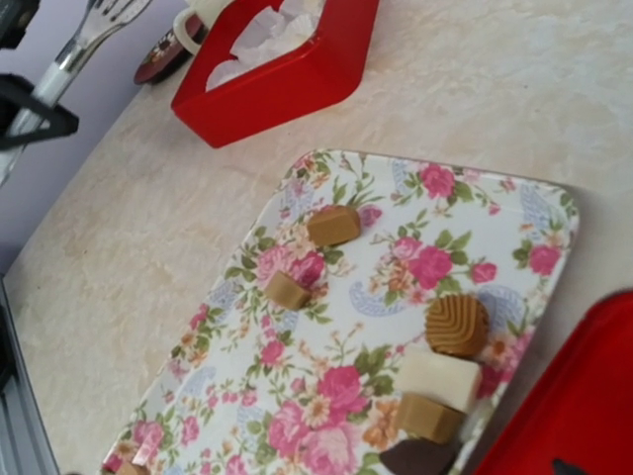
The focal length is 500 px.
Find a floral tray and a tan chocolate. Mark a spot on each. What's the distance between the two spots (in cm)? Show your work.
Floral tray: at (267, 388), depth: about 28.4 cm
Tan chocolate: at (332, 227), depth: about 30.3 cm
Offset across the image: about 10.1 cm
Depth offset = 30.3 - 28.4 = 1.9 cm
Straight-line distance = sqrt(offset across the image^2 + depth offset^2) = sqrt(10.1^2 + 1.9^2) = 10.3 cm
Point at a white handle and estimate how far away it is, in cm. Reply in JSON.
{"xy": [190, 45], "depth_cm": 62.6}
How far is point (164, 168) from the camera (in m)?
0.550
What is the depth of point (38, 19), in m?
0.707
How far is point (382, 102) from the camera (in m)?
0.373
